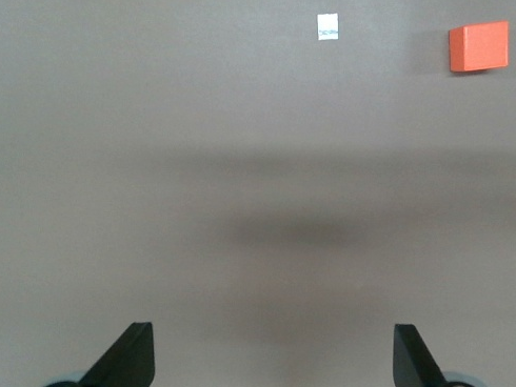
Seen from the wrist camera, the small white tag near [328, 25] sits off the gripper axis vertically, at 22 cm up.
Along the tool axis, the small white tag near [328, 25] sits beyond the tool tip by 34 cm.
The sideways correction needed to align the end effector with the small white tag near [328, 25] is 4 cm right.
